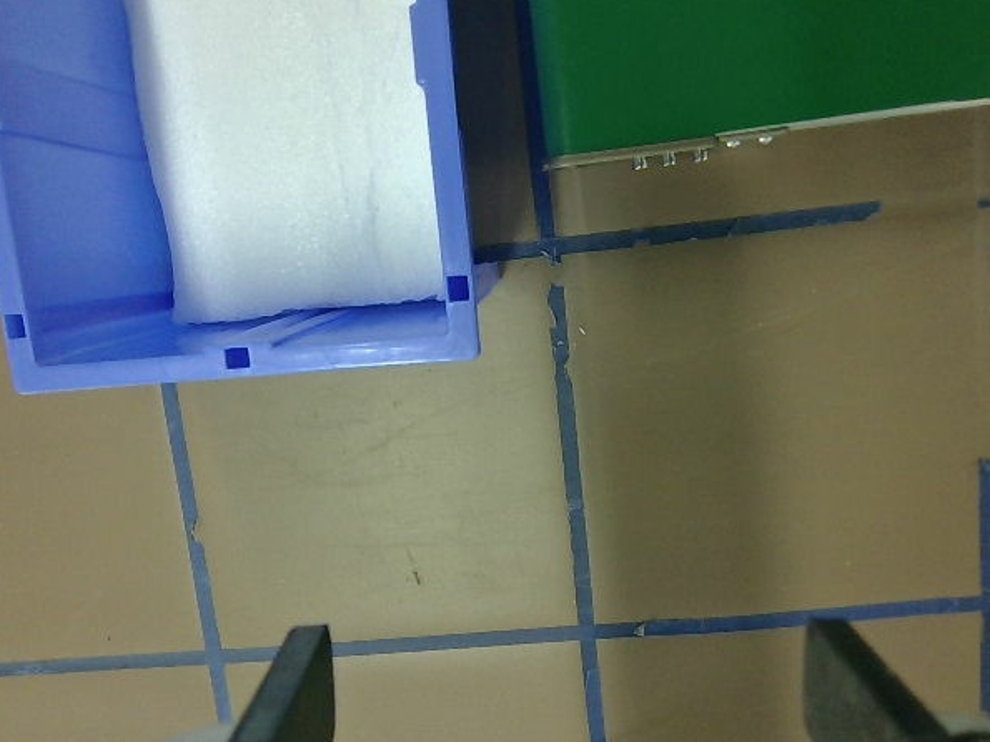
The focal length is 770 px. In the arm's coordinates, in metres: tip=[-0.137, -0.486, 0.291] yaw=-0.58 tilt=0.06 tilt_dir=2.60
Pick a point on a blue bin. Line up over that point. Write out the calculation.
Blue bin: at (67, 187)
Going straight down, the gripper lands at: (556, 402)
Offset right in the picture ≈ -0.224 m
Offset up in the picture ≈ 0.121 m
Picture right, in the arm's axes = (cos(yaw), sin(yaw)) = (cos(-0.58), sin(-0.58)) = (0.836, -0.548)
Picture up, in the arm's axes = (-sin(yaw), cos(yaw)) = (0.548, 0.836)
Move = offset right × picture right + offset up × picture up = -0.224 × (0.836, -0.548) + 0.121 × (0.548, 0.836) = (-0.121, 0.224) m
Target = tip + move = (-0.137, -0.486) + (-0.121, 0.224) = (-0.258, -0.262) m
Length of the move = √((-0.121)² + 0.224²) = 0.255 m
Lined up before the move (within 0.02 m)? 0.255 ≥ 0.02, so no
